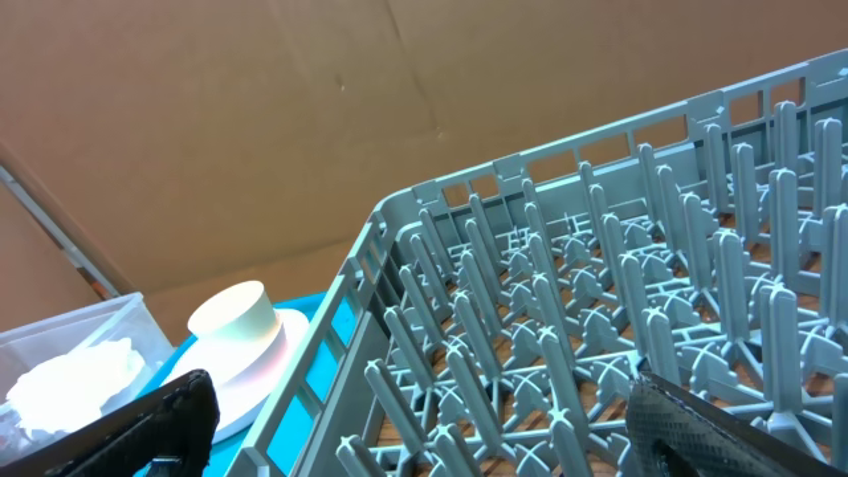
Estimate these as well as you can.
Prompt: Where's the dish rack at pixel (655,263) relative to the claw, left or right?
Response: Right.

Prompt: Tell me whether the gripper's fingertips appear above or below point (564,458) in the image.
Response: Above.

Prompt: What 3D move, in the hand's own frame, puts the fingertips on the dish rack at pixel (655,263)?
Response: Right 17.9 centimeters; down 8.4 centimeters; forward 22.1 centimeters.

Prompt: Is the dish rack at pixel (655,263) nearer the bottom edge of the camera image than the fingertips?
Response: Nope.

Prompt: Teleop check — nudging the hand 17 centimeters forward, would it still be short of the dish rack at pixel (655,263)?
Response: Yep.

